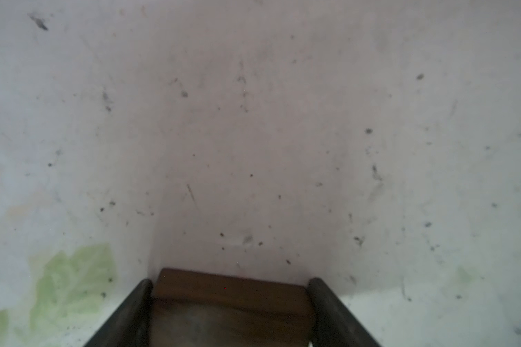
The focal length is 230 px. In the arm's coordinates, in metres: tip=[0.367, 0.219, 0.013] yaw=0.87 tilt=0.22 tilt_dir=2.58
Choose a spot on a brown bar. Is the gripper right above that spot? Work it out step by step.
Brown bar: at (230, 313)
Where the gripper would land: (228, 293)
Offset right in the picture ≈ 0.002 m
Offset up in the picture ≈ 0.004 m
Picture right, in the arm's axes = (cos(yaw), sin(yaw)) = (cos(0.87), sin(0.87)) = (0.645, 0.764)
Picture up, in the arm's axes = (-sin(yaw), cos(yaw)) = (-0.764, 0.645)
Move = offset right * picture right + offset up * picture up = 0.002 * (0.645, 0.764) + 0.004 * (-0.764, 0.645) = (-0.002, 0.004) m
Goal = tip + move = (0.367, 0.219) + (-0.002, 0.004) = (0.365, 0.223) m
Length of the move = sqrt((-0.002)^2 + 0.004^2) = 0.004 m
Lined up (within 0.02 m)? 0.004 < 0.02, so yes
